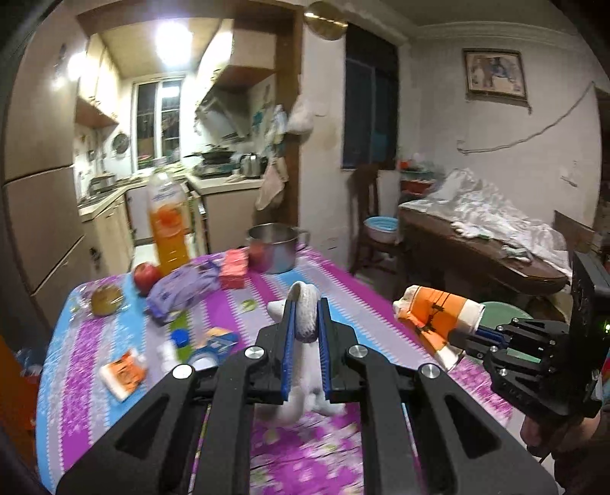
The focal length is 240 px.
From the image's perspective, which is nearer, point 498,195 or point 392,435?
point 392,435

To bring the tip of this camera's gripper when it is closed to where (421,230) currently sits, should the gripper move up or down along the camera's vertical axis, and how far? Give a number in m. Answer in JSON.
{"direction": "up", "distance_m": 0.120}

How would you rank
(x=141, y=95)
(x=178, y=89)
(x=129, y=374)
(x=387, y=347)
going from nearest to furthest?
(x=129, y=374)
(x=387, y=347)
(x=141, y=95)
(x=178, y=89)

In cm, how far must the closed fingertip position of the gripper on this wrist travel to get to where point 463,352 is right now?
15.3

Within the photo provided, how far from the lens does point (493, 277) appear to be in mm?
652

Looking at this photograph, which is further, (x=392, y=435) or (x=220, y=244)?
(x=220, y=244)

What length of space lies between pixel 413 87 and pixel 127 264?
3.229 meters

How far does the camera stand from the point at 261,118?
5.467 ft

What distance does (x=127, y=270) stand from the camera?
1708 mm

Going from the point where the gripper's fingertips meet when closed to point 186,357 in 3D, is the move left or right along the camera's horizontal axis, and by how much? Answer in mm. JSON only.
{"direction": "left", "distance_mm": 190}

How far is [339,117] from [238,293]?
4.656 feet

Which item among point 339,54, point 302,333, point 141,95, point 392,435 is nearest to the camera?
point 392,435

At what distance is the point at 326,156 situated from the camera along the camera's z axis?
1480mm

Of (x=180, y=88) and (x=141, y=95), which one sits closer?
(x=141, y=95)

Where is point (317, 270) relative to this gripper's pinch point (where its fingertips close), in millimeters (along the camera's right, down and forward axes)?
(26, 14, 457)

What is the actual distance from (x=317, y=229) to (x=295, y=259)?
1.085 metres

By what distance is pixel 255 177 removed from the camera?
1.663 m

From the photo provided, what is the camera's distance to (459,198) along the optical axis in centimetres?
132.2

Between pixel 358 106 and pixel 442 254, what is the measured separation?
135.6 centimetres

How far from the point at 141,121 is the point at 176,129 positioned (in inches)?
22.27

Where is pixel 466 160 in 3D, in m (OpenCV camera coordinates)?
(1.355, -0.767, 1.549)

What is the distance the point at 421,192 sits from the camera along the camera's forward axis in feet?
5.884

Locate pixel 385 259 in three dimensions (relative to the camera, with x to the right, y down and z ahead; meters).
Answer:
(0.713, 0.074, 2.051)

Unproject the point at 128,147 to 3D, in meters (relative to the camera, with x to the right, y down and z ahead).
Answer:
(-2.336, -1.360, 2.177)

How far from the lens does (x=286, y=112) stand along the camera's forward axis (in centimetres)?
127.7

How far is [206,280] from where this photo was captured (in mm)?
456

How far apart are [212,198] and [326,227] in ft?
2.711
